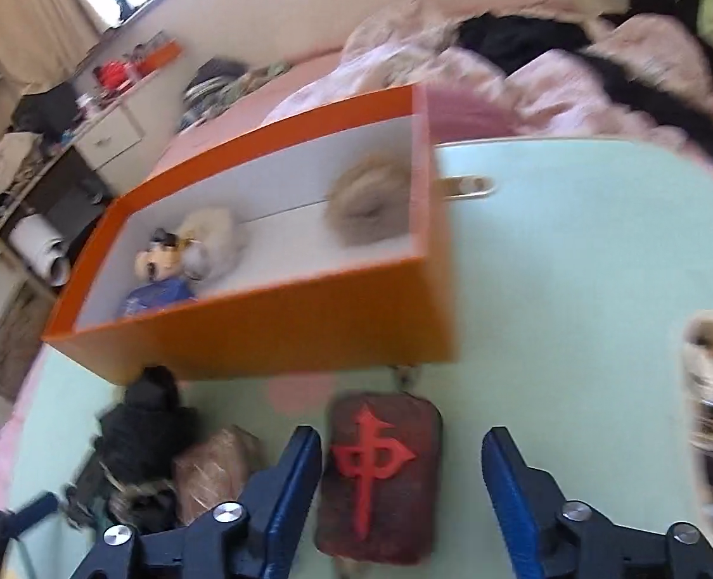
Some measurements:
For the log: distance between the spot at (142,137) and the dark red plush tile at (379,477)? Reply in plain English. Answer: About 145.3cm.
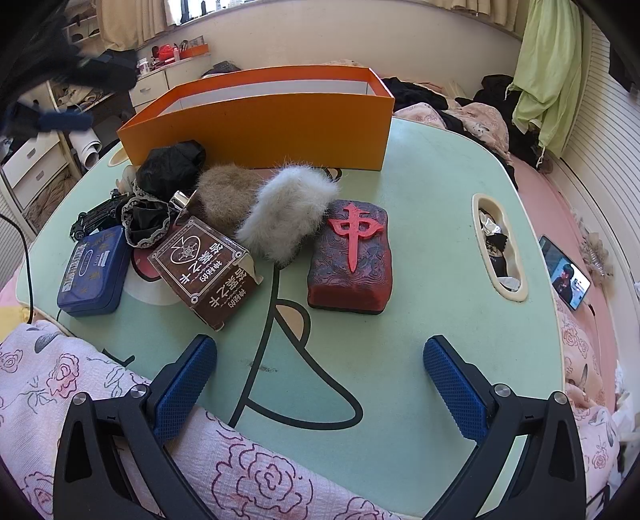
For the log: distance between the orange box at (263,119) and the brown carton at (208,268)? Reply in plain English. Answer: About 11.4cm.
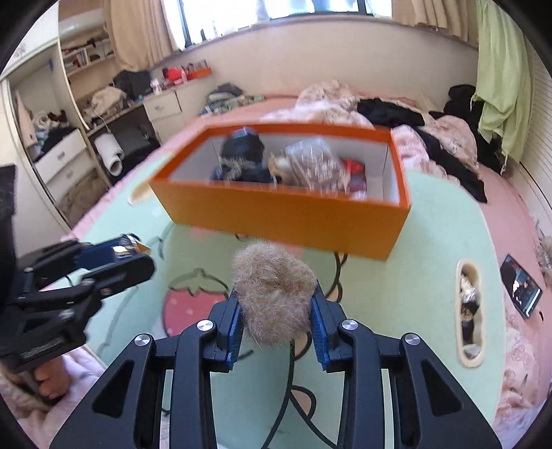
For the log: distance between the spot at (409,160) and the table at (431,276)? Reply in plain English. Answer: About 38.2cm.
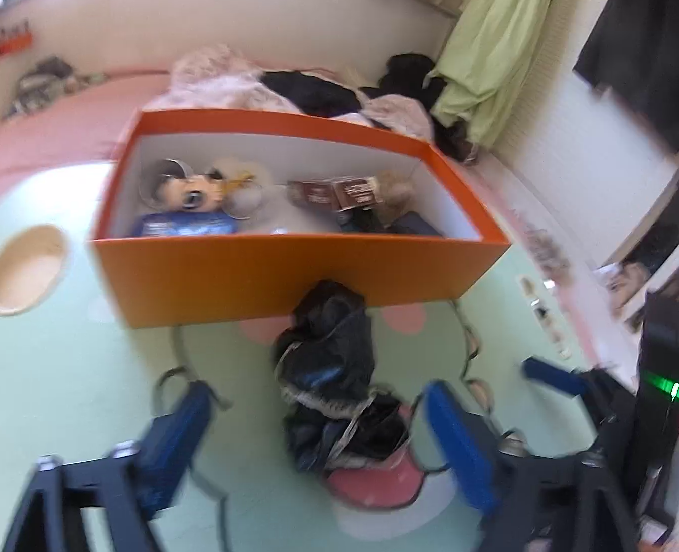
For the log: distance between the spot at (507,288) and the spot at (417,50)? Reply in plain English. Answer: About 136.0cm.
